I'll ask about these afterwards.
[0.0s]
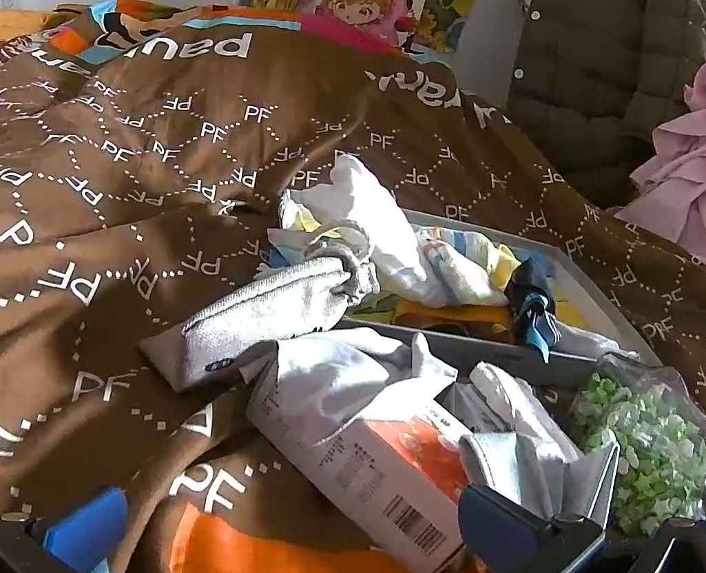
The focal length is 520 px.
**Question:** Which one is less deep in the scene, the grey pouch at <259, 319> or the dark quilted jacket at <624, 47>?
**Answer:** grey pouch

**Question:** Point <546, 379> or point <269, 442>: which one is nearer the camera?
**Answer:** point <269, 442>

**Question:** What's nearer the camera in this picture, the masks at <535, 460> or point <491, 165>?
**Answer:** masks at <535, 460>

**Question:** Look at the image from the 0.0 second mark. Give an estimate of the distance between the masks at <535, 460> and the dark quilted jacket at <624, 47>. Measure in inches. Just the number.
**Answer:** 34.9

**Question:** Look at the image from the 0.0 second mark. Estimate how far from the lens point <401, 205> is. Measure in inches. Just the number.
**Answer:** 24.6

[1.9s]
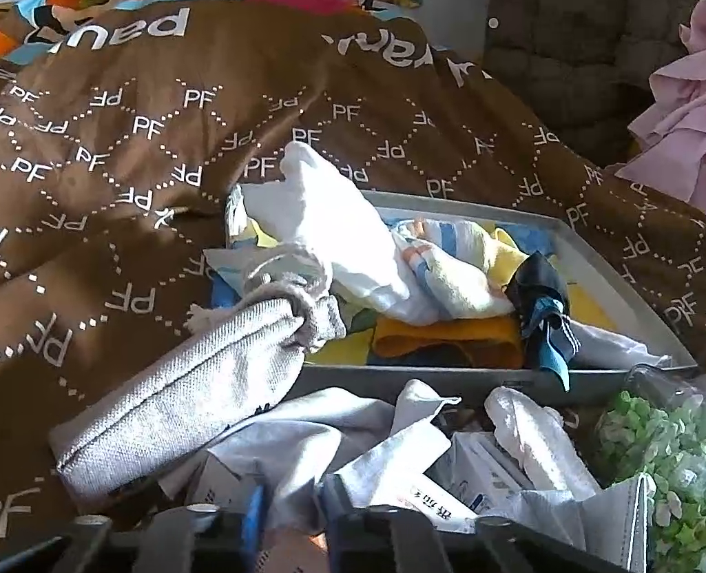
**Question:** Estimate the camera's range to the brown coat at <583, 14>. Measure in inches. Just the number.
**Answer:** 28.6

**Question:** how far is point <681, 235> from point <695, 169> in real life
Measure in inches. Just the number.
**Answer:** 4.9

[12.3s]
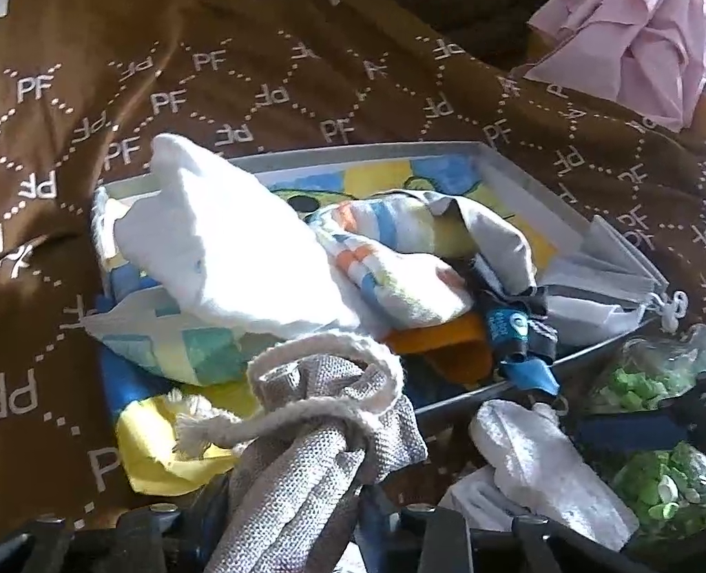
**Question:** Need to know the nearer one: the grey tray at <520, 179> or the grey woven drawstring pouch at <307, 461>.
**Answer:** grey woven drawstring pouch

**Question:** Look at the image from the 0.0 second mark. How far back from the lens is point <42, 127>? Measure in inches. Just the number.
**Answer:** 15.1

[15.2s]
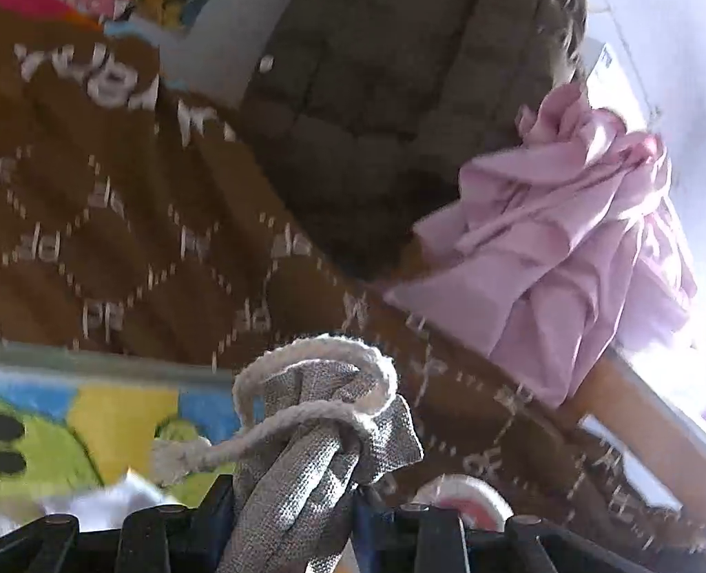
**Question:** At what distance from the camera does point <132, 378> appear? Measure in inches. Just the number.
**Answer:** 11.3

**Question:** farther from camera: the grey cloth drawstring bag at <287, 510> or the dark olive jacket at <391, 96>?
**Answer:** dark olive jacket

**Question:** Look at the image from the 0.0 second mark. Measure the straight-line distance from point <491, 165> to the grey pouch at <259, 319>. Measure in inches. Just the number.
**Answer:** 22.7

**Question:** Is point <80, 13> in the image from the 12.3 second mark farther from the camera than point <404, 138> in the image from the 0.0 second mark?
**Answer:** No

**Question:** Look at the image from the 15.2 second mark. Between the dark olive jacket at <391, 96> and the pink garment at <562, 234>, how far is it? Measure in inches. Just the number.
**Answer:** 12.5

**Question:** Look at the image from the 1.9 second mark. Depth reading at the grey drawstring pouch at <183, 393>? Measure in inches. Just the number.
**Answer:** 6.4

